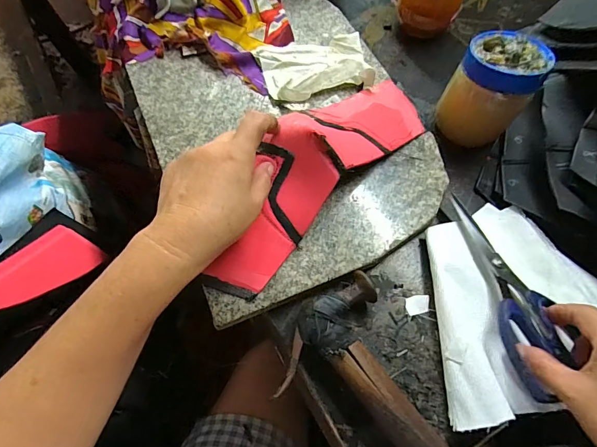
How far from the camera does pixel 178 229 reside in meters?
0.256

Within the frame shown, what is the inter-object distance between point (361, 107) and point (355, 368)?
0.256m

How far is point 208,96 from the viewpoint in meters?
0.406

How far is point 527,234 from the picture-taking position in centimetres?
36.8

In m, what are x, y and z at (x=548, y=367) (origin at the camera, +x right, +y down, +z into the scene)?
(0.182, 0.106, 0.286)

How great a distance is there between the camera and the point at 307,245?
1.110 ft

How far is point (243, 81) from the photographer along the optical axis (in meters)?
0.417

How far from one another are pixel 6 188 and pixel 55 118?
23.0 cm

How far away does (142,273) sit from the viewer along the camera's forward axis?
24.3 cm

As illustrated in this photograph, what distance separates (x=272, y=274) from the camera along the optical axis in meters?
0.321

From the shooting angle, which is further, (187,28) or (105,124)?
(105,124)

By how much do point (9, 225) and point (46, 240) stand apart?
0.041 m

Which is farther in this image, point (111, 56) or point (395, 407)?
point (111, 56)

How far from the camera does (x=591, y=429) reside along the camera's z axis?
0.842ft

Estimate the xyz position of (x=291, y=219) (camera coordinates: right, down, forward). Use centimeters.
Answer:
(-0.6, -0.3, 33.2)

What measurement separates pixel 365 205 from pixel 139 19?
1.098 feet

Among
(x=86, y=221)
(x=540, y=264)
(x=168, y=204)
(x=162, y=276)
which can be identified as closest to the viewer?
(x=162, y=276)

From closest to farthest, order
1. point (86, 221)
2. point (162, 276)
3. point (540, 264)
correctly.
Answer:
1. point (162, 276)
2. point (540, 264)
3. point (86, 221)

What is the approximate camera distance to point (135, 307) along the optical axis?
239 millimetres

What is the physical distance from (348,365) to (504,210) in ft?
0.734

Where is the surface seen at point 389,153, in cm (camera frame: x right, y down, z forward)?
(9.2, -7.0, 38.8)

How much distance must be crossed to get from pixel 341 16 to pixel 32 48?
0.694 meters

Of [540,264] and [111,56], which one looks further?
[111,56]
